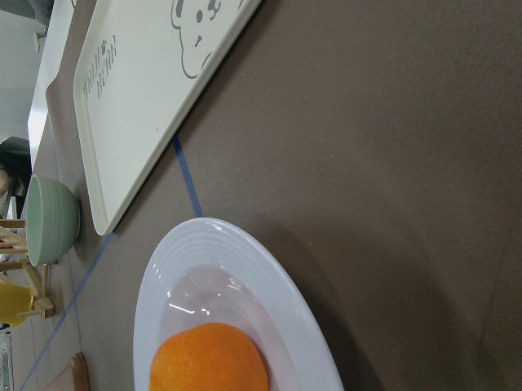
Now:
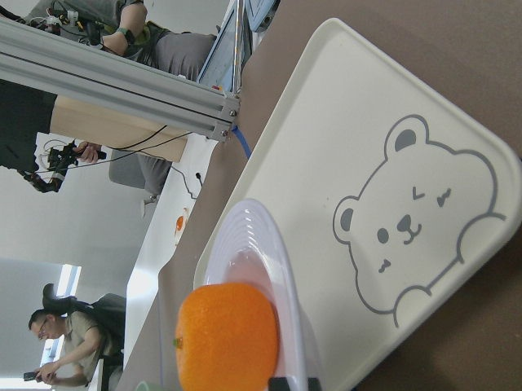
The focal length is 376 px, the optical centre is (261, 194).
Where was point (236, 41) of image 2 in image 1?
out of view
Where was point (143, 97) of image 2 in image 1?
out of view
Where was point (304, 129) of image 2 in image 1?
out of view
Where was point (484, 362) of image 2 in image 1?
[240, 95]
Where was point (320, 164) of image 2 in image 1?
out of view
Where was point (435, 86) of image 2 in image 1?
out of view
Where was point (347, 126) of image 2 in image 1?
out of view
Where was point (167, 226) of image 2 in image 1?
[59, 54]
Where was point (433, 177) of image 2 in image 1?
out of view
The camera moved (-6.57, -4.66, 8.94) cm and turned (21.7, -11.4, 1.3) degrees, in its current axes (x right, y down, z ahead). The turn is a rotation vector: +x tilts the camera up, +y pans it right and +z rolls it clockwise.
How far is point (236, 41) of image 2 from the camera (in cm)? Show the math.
Same point in image 1: out of view, so can't triangulate
Estimated depth ≈ 81.2 cm
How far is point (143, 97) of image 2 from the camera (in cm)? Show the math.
Same point in image 1: out of view, so can't triangulate
Estimated depth ≈ 48.7 cm
